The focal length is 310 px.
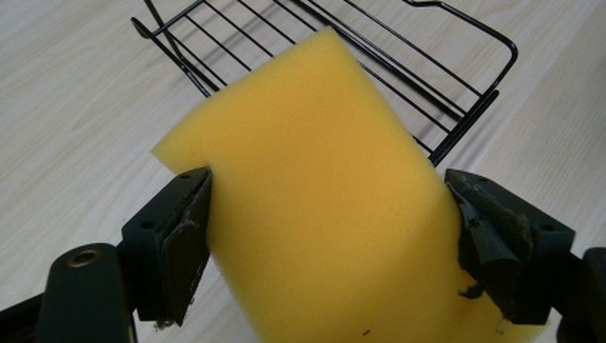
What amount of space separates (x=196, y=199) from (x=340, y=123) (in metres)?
0.051

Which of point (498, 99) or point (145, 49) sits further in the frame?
point (145, 49)

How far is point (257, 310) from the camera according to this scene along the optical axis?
94mm

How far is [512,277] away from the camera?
66 mm

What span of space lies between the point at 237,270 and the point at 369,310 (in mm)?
41

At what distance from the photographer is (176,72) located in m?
0.243

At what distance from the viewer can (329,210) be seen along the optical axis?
94 mm

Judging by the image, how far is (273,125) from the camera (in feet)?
0.336

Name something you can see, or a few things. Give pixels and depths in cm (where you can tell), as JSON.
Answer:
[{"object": "yellow sponge", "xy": [315, 186], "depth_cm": 9.7}, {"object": "wire rack", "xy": [456, 92]}]

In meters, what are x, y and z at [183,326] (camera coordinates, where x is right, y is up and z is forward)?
(-0.071, -0.092, 0.184)

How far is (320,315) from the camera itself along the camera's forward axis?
0.289 ft

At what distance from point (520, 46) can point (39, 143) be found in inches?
14.74

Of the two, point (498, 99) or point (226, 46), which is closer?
point (498, 99)

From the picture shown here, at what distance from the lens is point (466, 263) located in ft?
0.271

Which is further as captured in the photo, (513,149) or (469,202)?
(513,149)

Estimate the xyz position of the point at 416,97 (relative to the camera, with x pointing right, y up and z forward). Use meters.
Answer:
(0.085, 0.055, 0.231)

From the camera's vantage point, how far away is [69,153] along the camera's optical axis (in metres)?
0.222
